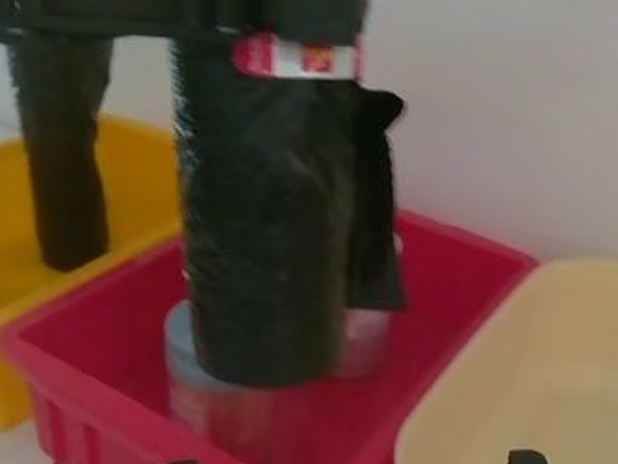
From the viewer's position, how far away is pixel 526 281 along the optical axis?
1.339 ft

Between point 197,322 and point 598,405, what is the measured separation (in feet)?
0.96

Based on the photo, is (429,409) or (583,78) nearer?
(429,409)

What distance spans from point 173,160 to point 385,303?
335mm

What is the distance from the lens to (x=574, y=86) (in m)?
0.43

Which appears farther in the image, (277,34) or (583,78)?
(583,78)

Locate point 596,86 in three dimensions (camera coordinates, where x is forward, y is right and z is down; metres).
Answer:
(0.422, 0.164, -0.082)

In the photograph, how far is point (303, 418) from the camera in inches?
15.34

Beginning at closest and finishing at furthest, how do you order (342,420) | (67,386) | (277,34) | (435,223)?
1. (277,34)
2. (67,386)
3. (342,420)
4. (435,223)

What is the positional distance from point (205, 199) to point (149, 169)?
37.2 cm

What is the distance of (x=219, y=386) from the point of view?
312 mm

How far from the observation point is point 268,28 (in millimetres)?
172

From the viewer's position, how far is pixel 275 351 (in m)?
0.21

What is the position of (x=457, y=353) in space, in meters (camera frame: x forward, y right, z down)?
(0.335, 0.069, 0.057)

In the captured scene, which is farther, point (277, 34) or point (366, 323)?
point (366, 323)

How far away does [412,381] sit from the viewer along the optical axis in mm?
421

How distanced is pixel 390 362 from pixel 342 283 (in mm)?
233

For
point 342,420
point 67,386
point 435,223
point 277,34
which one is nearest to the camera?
point 277,34

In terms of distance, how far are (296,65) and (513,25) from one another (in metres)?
0.30

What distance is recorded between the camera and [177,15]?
0.16 meters

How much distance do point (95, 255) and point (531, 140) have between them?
29.4 centimetres

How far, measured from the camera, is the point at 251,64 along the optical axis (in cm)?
17.5

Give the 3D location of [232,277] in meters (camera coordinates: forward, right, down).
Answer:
(0.199, -0.021, 0.013)
